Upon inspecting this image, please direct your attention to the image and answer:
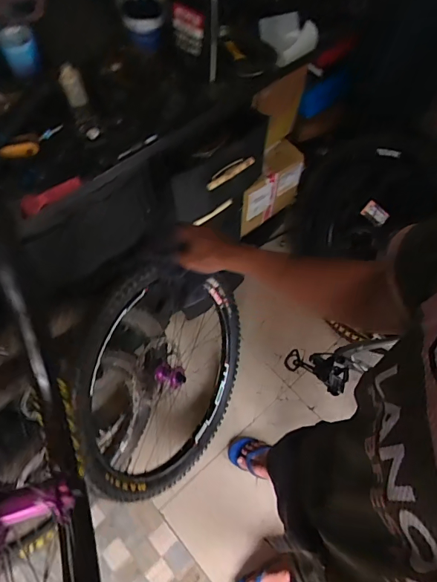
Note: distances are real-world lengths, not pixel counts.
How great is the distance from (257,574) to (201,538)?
19.2cm

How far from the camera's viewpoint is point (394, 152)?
1.247 m

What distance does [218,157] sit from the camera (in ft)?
3.370

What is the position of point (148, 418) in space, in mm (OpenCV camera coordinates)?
(-216, 392, 1284)

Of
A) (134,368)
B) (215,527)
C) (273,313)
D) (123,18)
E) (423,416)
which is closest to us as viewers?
(423,416)

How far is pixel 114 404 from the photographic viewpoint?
4.789 feet

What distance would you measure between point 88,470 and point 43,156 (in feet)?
2.368

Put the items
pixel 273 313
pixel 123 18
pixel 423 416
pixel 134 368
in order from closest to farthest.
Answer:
pixel 423 416
pixel 123 18
pixel 134 368
pixel 273 313

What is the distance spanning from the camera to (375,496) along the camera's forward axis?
30.7 centimetres

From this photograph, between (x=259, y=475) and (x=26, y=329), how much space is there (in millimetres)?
951

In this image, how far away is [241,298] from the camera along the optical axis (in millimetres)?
1471

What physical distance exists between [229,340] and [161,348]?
0.296m

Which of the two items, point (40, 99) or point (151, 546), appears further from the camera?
point (151, 546)

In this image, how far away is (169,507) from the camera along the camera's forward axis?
131.0 centimetres

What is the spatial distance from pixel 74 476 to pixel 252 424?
2.684ft

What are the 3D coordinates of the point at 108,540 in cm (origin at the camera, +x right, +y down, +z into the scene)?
(-33.3, 75.2, 125.8)

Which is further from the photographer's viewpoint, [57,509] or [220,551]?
[220,551]

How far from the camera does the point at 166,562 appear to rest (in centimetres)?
125.2

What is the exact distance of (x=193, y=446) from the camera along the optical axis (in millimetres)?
1319

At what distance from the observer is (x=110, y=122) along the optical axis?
3.000ft

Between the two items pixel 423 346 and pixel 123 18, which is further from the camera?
pixel 123 18

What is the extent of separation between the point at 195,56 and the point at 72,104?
0.304 metres

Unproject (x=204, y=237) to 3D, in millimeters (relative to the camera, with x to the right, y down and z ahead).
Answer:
(-25, -92, 710)
